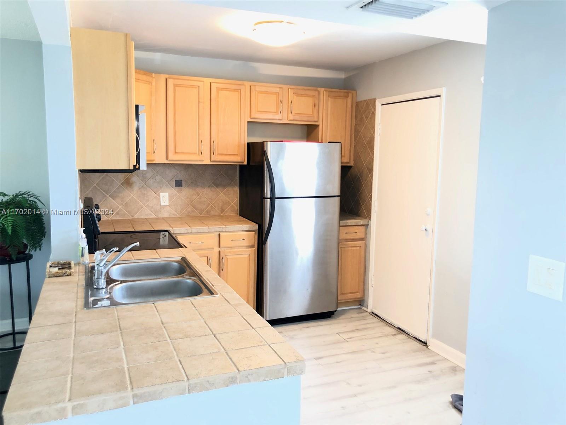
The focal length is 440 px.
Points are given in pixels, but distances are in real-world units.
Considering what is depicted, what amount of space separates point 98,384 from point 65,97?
1545 millimetres

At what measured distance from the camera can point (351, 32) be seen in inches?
125

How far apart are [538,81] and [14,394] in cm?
184

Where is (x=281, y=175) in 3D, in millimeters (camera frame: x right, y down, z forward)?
(-11, -320, 3799)

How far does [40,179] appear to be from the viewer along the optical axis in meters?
3.76

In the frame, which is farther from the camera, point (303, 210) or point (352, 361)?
point (303, 210)

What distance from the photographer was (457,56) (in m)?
3.26

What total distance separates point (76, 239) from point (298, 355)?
1494 millimetres

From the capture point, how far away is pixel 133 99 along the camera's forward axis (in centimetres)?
234

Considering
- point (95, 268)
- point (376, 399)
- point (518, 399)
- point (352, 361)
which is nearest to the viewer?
point (518, 399)

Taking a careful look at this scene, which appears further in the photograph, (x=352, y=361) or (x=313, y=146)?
(x=313, y=146)

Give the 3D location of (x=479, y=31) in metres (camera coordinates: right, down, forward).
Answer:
(0.87, -0.80, 1.94)

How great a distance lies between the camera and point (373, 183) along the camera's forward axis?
13.9 feet

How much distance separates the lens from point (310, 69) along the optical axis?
4.64 meters

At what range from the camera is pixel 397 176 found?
391 cm

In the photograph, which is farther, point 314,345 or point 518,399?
point 314,345

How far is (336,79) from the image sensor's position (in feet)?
15.6

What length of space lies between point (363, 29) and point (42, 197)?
9.71 ft

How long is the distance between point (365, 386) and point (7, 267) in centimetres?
307

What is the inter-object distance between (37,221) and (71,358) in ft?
8.11

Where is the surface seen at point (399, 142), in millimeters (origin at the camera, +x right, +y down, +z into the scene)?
(1027, -616, 3867)

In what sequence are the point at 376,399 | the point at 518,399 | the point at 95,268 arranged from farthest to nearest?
the point at 376,399 > the point at 95,268 > the point at 518,399

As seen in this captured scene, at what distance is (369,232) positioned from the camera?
434 centimetres
